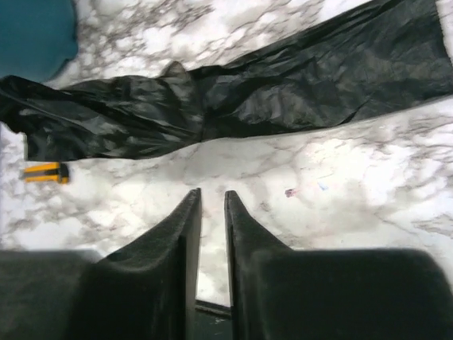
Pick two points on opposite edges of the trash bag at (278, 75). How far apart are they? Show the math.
Physical size ≈ 40.2 cm
Edges: (25, 133), (443, 38)
Size in pixels = √((443 - 25)² + (133 - 38)²) = 429 px
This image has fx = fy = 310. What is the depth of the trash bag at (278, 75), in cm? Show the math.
Depth = focal length × physical size / size in pixels = 310 × 40.2 / 429 = 29.0 cm
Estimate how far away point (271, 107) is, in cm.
35.7
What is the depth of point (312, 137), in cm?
33.6
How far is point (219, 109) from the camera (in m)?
0.381
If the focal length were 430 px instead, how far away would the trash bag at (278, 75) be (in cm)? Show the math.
Depth = focal length × physical size / size in pixels = 430 × 40.2 / 429 = 40.3 cm
